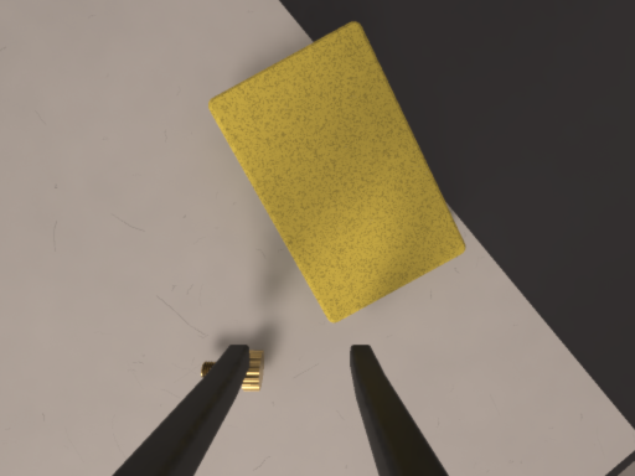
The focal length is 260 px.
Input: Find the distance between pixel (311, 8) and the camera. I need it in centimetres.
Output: 13 cm
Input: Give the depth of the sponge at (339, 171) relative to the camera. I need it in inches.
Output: 5 in
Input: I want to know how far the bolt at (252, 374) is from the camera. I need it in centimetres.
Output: 13 cm
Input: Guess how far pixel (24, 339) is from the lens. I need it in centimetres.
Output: 14 cm
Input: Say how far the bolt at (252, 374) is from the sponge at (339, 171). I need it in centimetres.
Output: 11 cm
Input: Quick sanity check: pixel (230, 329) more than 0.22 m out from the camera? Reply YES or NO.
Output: NO
